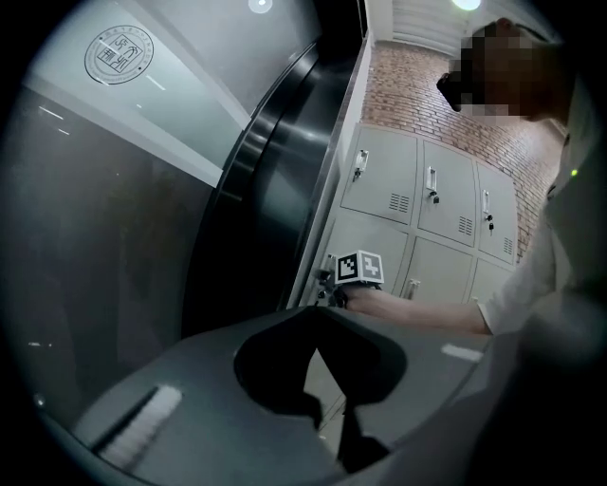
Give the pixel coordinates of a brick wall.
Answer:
(408, 90)

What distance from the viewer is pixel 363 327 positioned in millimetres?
68

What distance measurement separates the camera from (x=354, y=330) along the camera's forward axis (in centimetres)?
6.7
